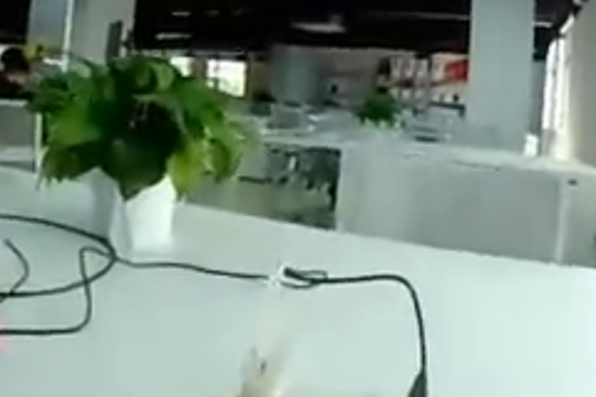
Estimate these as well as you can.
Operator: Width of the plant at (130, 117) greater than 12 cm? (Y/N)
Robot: Y
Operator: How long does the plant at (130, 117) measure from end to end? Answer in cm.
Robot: 29.2
